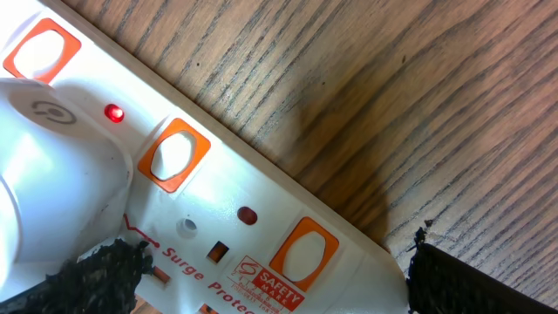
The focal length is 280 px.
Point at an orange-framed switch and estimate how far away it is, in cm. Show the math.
Pixel: (307, 230)
Endpoints: (287, 278), (323, 229)
Span in pixels = sqrt((323 - 287)**2 + (278 - 229)**2) = 61 px
True span ~ 2.0 cm
Depth = focal length * true span / span in pixels = 280 * 2.0 / 61 = 9.2 cm
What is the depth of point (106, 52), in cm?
9.6
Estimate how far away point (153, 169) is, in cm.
9.3
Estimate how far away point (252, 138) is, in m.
0.113
